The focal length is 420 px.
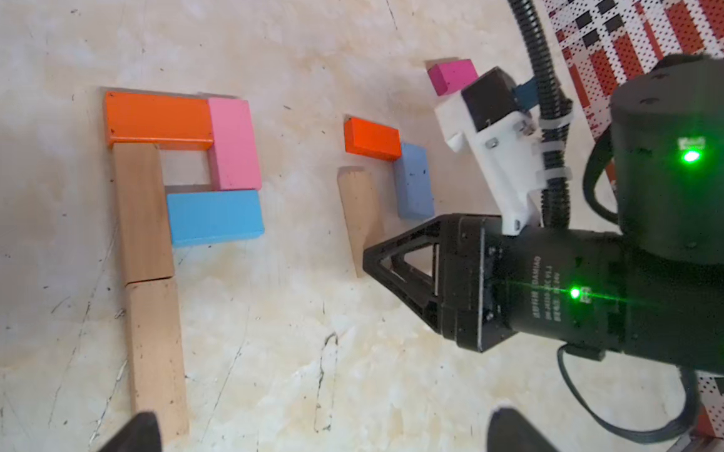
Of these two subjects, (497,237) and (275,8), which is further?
(275,8)

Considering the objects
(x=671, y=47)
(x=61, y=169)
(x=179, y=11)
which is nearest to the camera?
(x=61, y=169)

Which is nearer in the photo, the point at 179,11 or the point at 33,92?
the point at 33,92

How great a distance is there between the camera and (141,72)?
0.255 m

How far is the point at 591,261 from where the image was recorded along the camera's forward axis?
20.8cm

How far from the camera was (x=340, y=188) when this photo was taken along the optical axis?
1.081 feet

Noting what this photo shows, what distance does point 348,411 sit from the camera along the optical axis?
28.8cm

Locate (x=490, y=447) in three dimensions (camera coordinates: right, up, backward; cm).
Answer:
(2.8, -4.6, -10.0)

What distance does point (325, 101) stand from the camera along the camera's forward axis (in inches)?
13.54

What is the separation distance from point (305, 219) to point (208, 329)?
98 millimetres

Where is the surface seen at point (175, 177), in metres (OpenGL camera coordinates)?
(-0.117, 0.029, -0.253)

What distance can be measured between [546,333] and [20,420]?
9.88 inches

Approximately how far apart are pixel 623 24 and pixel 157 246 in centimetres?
70.5

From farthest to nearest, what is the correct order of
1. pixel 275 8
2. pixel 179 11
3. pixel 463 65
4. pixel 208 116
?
pixel 463 65, pixel 275 8, pixel 179 11, pixel 208 116

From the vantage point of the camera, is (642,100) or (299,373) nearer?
(642,100)

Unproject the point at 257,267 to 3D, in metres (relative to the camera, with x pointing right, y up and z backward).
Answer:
(-0.069, -0.025, -0.273)

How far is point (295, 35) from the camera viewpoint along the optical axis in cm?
34.2

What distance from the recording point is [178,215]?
9.23 inches

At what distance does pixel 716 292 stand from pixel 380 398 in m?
0.200

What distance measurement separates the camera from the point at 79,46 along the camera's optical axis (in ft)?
0.772

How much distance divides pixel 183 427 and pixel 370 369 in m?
0.133

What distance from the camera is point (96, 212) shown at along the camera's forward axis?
0.222m

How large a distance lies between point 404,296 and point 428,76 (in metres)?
0.247
